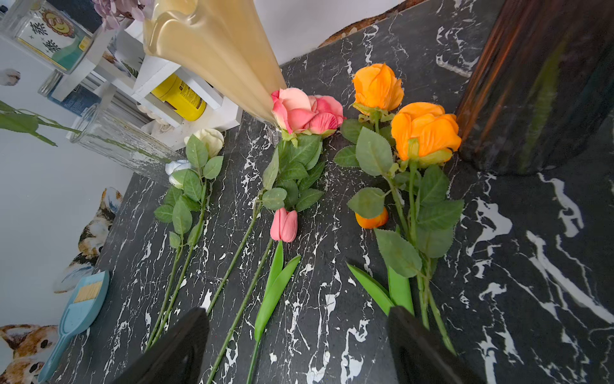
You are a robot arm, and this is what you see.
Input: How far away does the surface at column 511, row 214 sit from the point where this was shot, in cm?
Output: The surface at column 511, row 214 sits about 20.9 cm away.
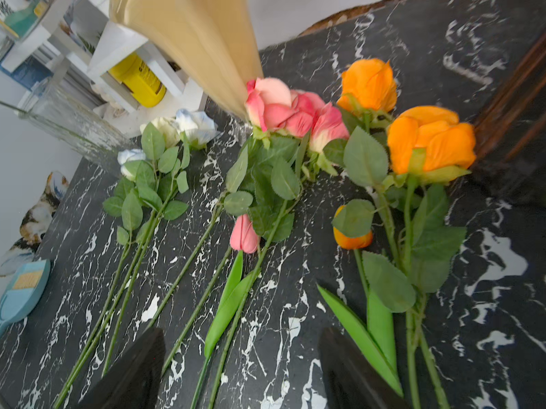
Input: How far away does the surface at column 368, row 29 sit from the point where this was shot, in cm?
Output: The surface at column 368, row 29 sits about 38.1 cm away.
